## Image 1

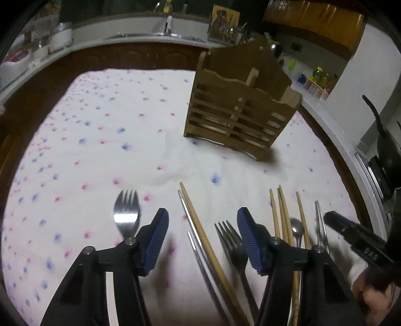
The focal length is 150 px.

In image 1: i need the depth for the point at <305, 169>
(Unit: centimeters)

28.4 cm

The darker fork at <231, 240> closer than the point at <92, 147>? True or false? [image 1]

True

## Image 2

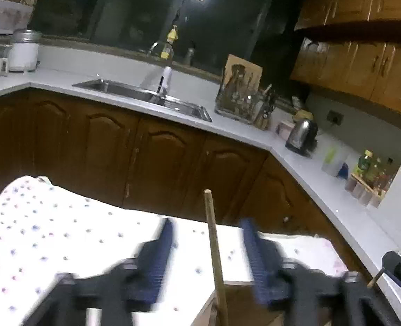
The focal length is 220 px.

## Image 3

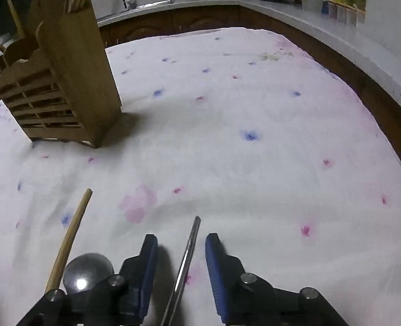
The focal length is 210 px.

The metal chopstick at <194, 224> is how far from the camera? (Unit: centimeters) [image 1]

16.5 cm

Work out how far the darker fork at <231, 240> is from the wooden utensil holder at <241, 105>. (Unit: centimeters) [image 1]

16.4 cm

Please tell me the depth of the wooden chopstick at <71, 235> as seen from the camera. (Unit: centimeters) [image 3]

12.8 cm

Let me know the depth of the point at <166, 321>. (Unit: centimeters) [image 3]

9.1 cm

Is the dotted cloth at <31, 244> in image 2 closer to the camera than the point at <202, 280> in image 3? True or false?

False

